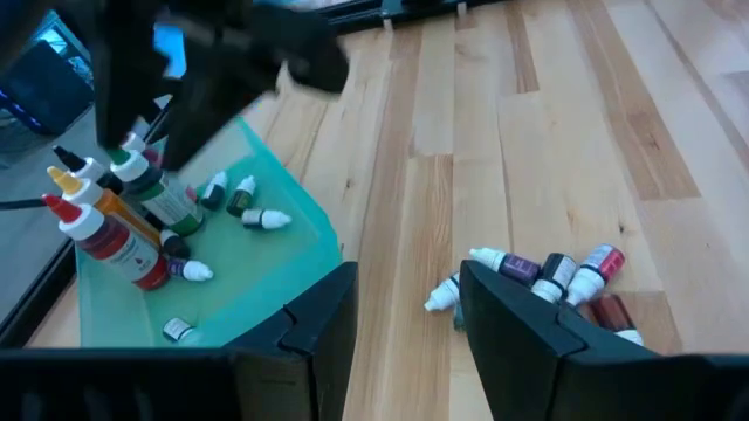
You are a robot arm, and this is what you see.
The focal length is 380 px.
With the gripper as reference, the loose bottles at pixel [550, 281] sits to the right.
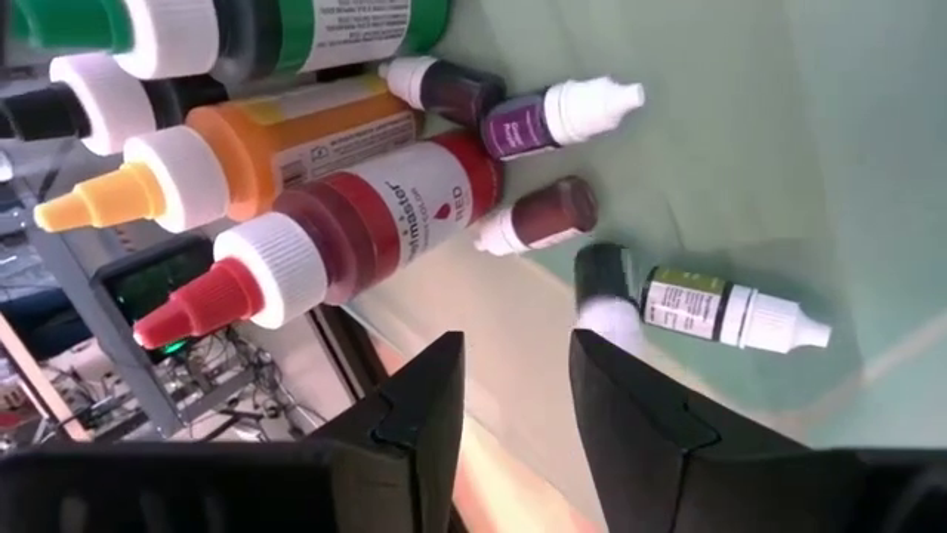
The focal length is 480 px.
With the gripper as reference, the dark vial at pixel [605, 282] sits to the right.
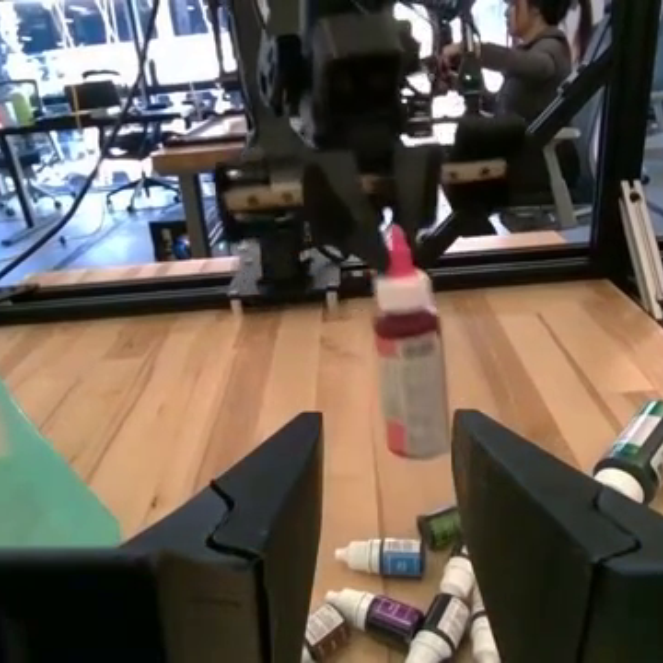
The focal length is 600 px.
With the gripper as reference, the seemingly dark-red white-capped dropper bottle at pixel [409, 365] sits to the right.
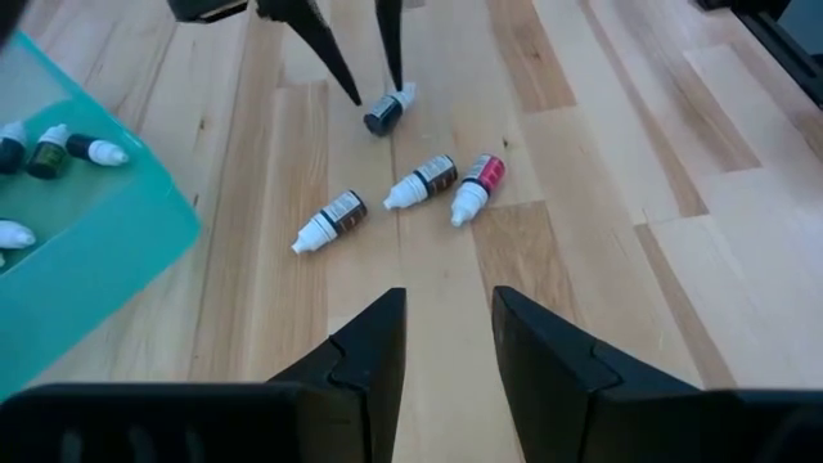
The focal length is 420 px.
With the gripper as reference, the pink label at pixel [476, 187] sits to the right.
